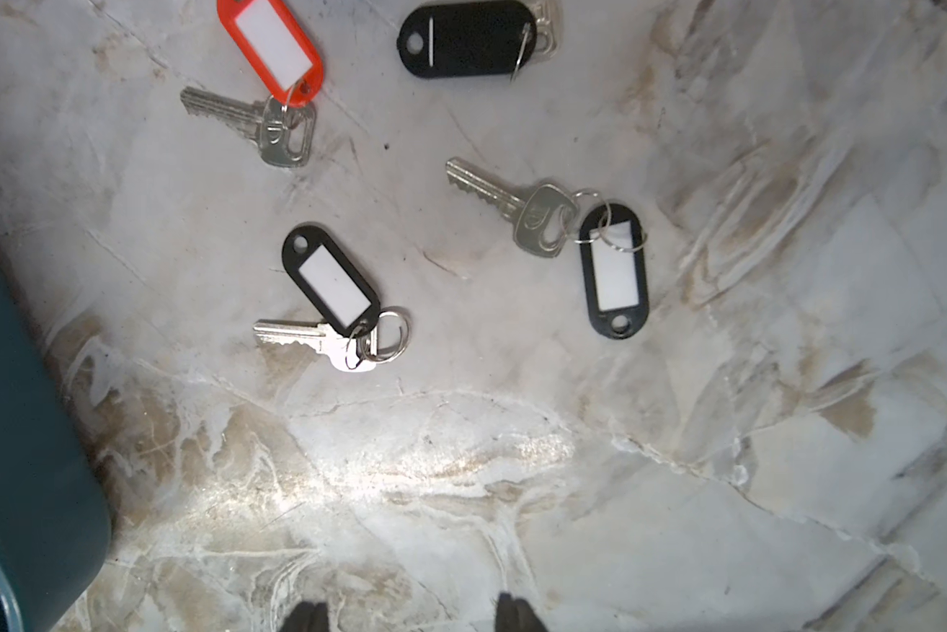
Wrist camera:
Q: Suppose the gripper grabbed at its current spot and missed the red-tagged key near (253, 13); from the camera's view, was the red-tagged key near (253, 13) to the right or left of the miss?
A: left
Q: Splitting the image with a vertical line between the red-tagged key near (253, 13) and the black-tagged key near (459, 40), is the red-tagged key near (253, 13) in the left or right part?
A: left
